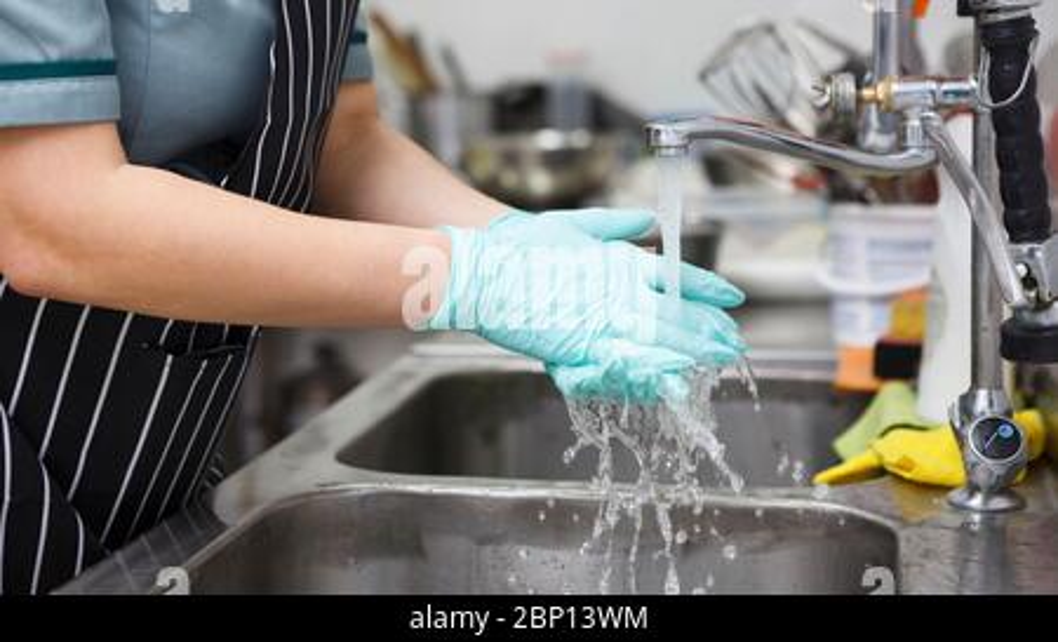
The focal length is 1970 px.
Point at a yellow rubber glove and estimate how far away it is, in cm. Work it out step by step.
Position in the image: (922, 455)
Endpoints: (814, 478), (1045, 433)
Size in pixels = √((1045 - 814)² + (478 - 433)²) = 235 px
True size ≈ 17.7 cm
Depth = focal length · true size / size in pixels = 1970 · 17.7 / 235 = 148.4 cm
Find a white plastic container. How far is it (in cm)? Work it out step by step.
Position in the image: (948, 297)
Endpoints: (939, 422), (962, 116)
Size in pixels = √((962 - 939)² + (422 - 116)²) = 307 px
True size ≈ 24.4 cm
Depth = focal length · true size / size in pixels = 1970 · 24.4 / 307 = 156.6 cm
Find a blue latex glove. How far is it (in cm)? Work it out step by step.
Position in the image: (588, 302)
Endpoints: (452, 262), (744, 349)
Size in pixels = √((744 - 452)² + (349 - 262)²) = 305 px
True size ≈ 20.4 cm
Depth = focal length · true size / size in pixels = 1970 · 20.4 / 305 = 131.8 cm
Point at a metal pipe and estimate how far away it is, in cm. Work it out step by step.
Position in the image: (981, 269)
Endpoints: (976, 38), (986, 386)
Size in pixels = √((986 - 976)² + (386 - 38)²) = 348 px
True size ≈ 24.9 cm
Depth = focal length · true size / size in pixels = 1970 · 24.9 / 348 = 141.0 cm
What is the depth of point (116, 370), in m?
1.41
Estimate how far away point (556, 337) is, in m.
1.32
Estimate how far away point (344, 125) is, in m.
1.63
